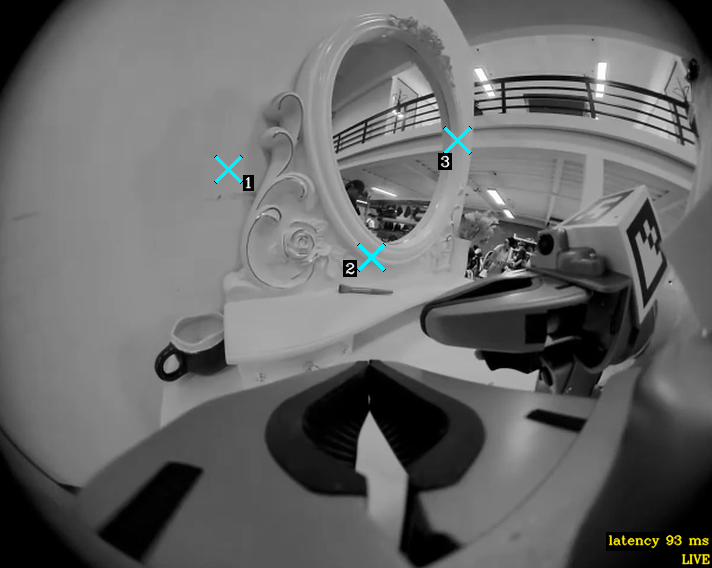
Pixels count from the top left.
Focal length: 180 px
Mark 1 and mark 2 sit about 30.7 cm from each other.
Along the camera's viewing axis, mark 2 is 38.0 cm out.
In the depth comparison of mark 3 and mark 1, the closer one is mark 1.
